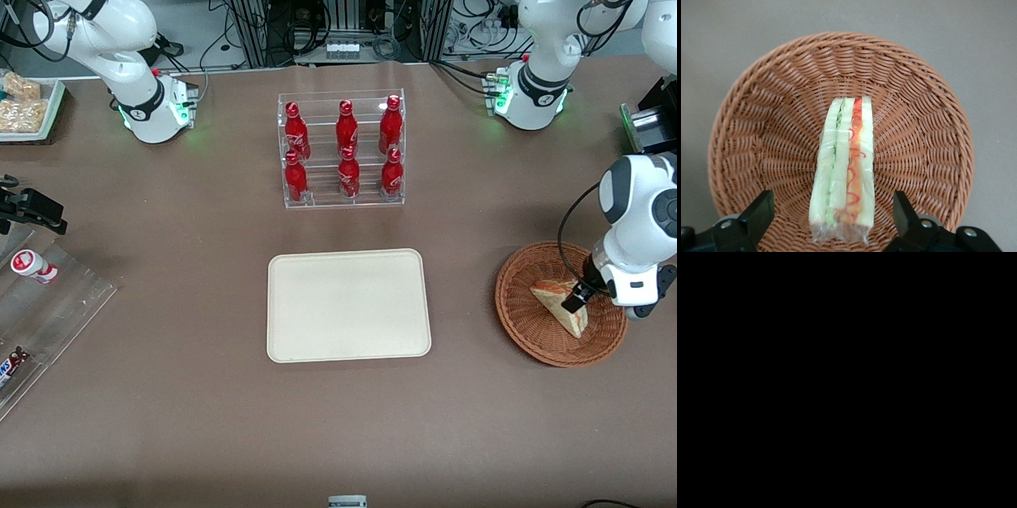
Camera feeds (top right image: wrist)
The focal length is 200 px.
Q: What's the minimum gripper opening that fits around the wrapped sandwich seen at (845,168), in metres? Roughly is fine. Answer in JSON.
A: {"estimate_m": 0.05}
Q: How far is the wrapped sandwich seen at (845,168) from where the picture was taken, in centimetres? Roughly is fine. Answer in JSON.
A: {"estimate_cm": 17}
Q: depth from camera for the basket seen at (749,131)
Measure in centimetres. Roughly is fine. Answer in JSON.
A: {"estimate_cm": 25}
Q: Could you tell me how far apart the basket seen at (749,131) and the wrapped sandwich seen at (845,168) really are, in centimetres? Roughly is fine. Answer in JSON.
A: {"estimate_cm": 15}
